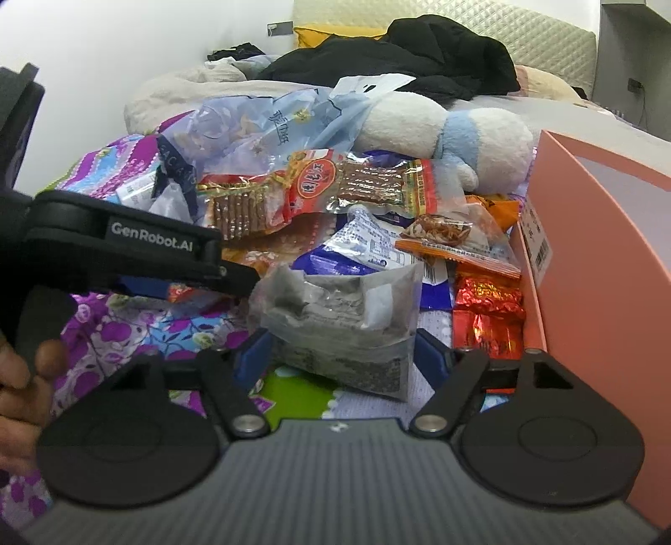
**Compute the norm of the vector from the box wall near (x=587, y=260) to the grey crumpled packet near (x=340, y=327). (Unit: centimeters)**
12.2 cm

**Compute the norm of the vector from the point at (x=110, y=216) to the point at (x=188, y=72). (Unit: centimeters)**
85.5 cm

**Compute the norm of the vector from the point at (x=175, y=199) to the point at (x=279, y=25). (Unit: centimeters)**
192.0 cm

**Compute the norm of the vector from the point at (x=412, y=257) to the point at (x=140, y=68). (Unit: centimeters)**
148.1 cm

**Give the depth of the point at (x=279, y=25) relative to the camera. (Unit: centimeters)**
Around 150.8 cm.

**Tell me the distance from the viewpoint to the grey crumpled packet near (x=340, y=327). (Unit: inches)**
Close to 5.0 in.

